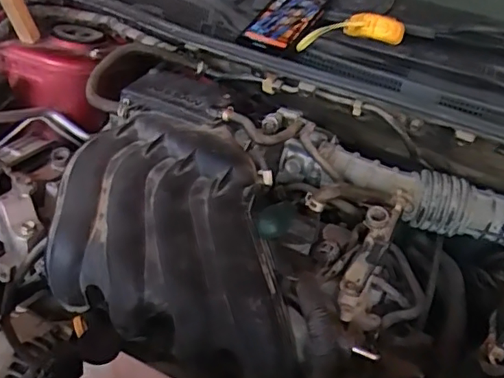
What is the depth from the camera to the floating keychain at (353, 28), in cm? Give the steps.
Edge pixels: (299, 41), (404, 34)
True size across the line of sight ≈ 14.5 cm
Apparent size = √((404 - 299)² + (41 - 34)²) = 105 px
Focal length ≈ 550 px
Distance = focal length · true size / apparent size = 550 · 14.5 / 105 = 76.0 cm
